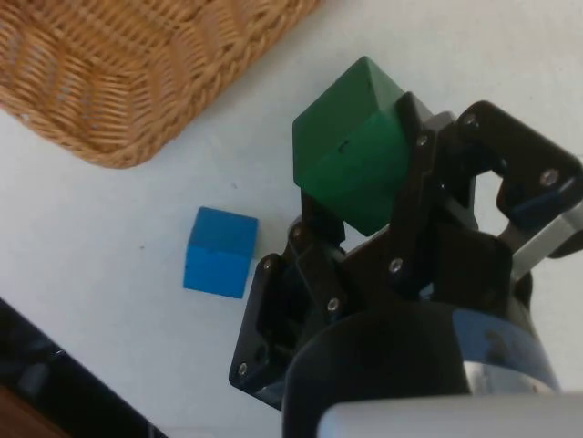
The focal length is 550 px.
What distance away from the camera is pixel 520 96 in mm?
369

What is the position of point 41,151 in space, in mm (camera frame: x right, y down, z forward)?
(-194, -60, 431)

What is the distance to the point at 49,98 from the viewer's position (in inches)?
13.68

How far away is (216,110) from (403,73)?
131 mm

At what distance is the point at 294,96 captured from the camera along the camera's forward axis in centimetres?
38.2

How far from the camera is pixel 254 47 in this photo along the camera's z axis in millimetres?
301

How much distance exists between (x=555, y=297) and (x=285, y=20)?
0.35m

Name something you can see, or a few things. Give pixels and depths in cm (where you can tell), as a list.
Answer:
- green block (351, 155)
- blue block (218, 251): 42.1 cm

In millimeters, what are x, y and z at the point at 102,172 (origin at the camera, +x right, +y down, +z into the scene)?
(-151, -44, 440)

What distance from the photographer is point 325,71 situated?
0.37 m

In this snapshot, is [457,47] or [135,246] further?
[135,246]

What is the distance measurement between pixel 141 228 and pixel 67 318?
6.32 inches

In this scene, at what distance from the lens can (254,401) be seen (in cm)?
63.4

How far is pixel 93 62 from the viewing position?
1.189 feet

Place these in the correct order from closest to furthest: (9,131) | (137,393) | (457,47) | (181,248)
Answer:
(457,47)
(9,131)
(181,248)
(137,393)

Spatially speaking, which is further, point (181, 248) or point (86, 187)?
point (181, 248)

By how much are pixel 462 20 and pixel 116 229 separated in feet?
1.04

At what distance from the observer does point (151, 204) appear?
1.500ft
